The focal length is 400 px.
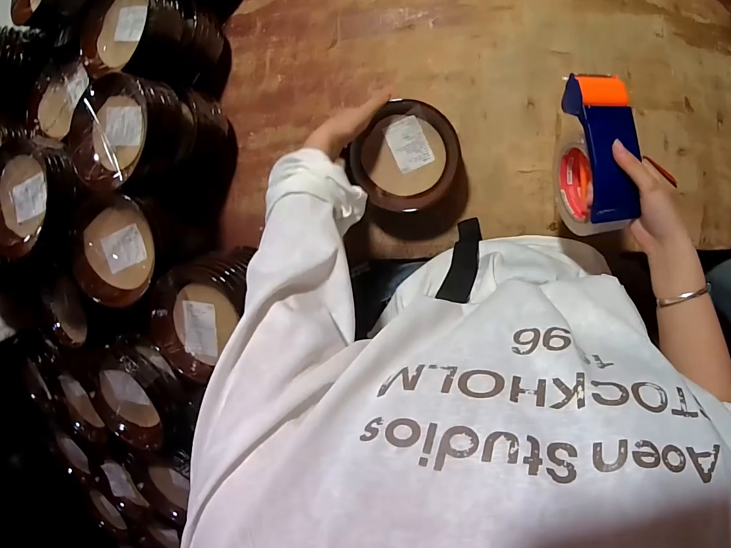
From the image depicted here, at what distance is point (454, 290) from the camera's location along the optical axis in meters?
0.411

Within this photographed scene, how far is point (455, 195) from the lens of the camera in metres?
0.531

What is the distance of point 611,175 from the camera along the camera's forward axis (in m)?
0.304

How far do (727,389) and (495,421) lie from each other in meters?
0.281

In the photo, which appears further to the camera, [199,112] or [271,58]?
[271,58]

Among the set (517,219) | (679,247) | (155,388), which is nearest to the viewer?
(679,247)

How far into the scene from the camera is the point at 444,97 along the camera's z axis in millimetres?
531

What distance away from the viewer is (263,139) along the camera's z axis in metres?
0.604

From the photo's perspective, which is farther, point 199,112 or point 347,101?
point 347,101

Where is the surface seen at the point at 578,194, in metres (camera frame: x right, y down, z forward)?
(0.235, -0.087, 0.392)

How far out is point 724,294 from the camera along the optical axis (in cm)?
53.5

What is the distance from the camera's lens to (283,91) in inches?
22.86

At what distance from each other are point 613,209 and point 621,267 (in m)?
0.253

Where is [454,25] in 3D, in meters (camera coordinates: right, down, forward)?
(0.120, -0.371, 0.501)

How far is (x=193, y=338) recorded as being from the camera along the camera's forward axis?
1.600 ft

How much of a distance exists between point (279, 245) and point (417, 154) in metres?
0.267

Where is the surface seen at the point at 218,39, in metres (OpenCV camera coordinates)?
(-0.252, -0.355, 0.521)

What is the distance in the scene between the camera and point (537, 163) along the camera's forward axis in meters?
0.529

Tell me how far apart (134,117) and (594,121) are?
530 millimetres

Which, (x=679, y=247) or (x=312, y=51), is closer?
(x=679, y=247)

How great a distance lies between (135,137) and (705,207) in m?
0.855

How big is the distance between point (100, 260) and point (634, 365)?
0.598 m

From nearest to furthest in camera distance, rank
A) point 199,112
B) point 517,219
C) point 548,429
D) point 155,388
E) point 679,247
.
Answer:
point 548,429
point 679,247
point 155,388
point 199,112
point 517,219
